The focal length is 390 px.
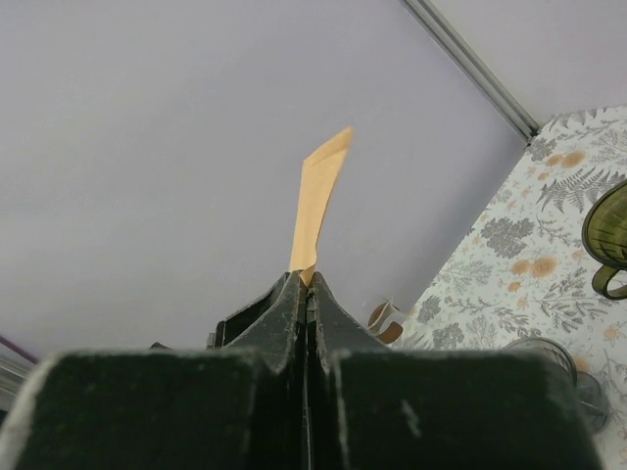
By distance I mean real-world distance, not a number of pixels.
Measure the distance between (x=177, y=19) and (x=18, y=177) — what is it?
1.262ft

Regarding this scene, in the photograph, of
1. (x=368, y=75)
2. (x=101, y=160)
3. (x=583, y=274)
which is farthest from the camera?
(x=368, y=75)

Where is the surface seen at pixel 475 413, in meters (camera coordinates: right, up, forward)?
(0.013, -0.014, 0.031)

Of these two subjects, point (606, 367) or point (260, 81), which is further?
point (260, 81)

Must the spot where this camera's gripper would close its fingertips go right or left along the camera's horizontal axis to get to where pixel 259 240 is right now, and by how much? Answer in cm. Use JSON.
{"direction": "left", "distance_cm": 10.3}

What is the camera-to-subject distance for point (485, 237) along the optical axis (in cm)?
77.3

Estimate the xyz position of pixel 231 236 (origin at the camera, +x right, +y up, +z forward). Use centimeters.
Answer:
(-15.7, 0.0, 75.4)

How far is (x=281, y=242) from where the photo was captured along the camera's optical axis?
0.783m

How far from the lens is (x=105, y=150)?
0.669 meters

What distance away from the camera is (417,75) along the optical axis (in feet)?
2.649

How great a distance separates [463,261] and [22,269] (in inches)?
32.43

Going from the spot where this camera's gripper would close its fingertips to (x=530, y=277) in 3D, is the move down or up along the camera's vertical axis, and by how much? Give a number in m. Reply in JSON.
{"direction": "down", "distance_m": 0.050}

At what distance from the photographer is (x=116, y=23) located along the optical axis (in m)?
0.642

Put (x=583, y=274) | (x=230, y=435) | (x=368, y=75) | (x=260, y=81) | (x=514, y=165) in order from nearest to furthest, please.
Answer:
(x=230, y=435) → (x=583, y=274) → (x=260, y=81) → (x=368, y=75) → (x=514, y=165)

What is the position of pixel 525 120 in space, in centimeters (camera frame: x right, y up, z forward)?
(49.3, 26.6, 87.8)

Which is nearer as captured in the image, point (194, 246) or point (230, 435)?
point (230, 435)

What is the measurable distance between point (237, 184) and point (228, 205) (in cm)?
4.3

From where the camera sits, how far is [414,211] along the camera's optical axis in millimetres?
856

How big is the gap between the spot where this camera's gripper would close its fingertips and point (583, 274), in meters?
0.571

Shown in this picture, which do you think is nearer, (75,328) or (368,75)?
(75,328)

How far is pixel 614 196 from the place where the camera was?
352mm

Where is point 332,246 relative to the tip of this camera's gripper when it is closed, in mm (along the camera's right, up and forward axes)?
(46, -3, 666)

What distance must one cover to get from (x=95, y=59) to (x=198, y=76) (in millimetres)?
168

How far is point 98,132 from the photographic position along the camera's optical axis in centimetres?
66.1

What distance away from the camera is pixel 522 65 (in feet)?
2.488

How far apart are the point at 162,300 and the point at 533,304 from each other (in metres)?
0.650

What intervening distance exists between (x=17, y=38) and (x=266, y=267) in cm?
56.5
